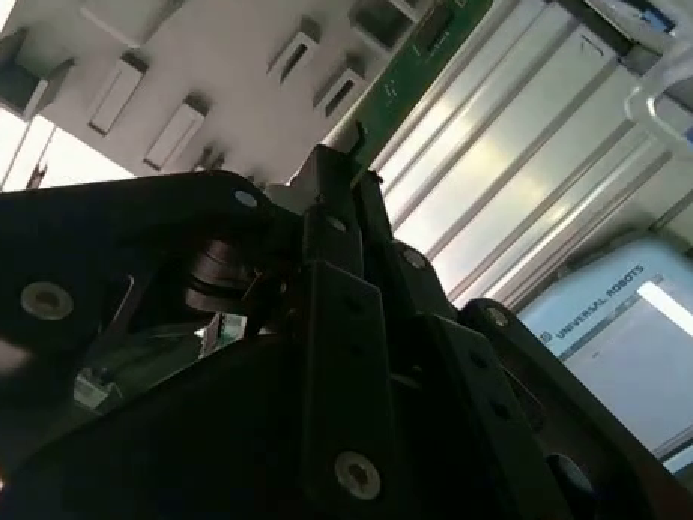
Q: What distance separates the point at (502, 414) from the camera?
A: The camera is 9.1 centimetres from the point at (502, 414).
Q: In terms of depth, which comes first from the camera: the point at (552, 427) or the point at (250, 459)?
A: That would be the point at (250, 459).
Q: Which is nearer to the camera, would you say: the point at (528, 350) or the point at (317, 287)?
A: The point at (317, 287) is closest.
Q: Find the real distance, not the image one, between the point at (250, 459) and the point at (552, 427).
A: Somewhere around 6.2 centimetres.
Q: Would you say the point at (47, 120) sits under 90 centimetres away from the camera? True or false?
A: true
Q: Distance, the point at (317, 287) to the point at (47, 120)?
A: 37.4 centimetres or so.
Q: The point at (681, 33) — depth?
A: Estimated at 22.4 centimetres.
